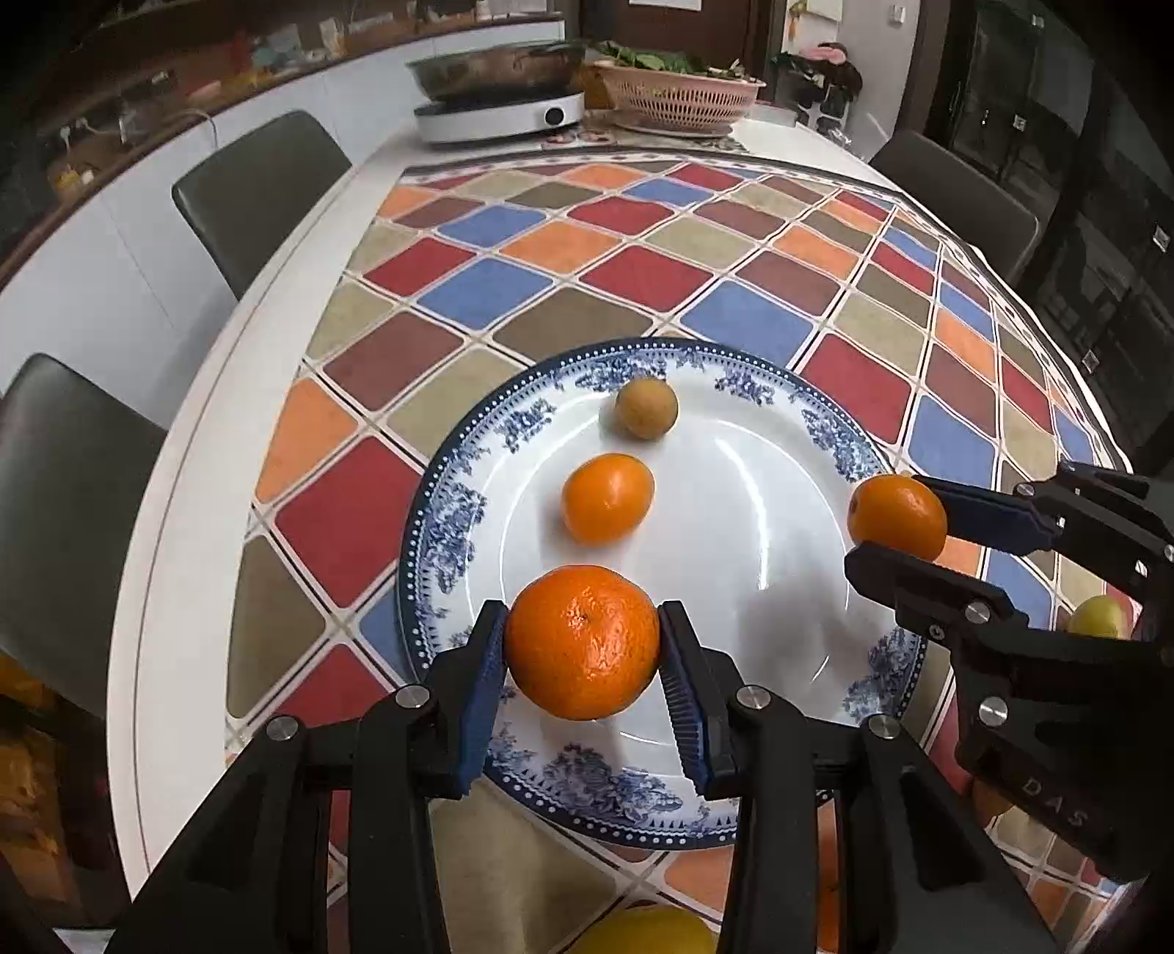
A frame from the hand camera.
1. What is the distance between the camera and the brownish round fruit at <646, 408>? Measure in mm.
185 millimetres
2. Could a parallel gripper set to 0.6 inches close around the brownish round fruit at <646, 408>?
no
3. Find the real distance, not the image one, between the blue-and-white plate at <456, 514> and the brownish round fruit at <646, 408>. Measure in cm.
8.9 centimetres
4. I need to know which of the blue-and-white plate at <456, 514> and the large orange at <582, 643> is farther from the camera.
the blue-and-white plate
